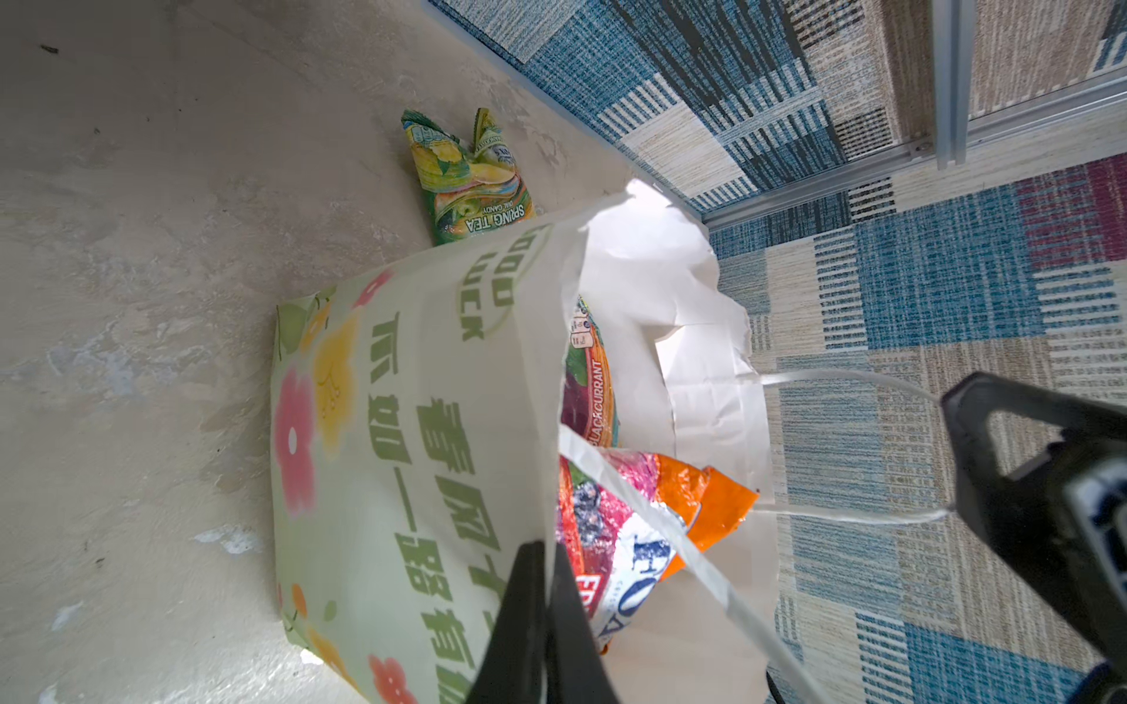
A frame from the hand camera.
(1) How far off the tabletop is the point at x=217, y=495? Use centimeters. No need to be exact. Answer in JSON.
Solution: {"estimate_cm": 0}
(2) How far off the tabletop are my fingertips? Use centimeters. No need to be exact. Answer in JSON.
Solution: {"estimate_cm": 26}
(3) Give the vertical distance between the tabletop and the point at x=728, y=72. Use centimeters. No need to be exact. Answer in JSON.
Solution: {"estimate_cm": 17}
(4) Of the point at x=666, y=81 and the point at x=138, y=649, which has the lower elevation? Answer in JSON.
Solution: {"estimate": "point at x=138, y=649"}
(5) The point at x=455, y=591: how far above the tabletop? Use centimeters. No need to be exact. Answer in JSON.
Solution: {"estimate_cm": 23}
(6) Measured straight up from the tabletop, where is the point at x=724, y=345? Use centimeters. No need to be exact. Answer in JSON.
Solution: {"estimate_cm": 22}
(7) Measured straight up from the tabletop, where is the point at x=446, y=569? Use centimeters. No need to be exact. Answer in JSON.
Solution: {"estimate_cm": 23}
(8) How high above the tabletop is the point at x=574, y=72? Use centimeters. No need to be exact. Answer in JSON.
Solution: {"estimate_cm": 3}
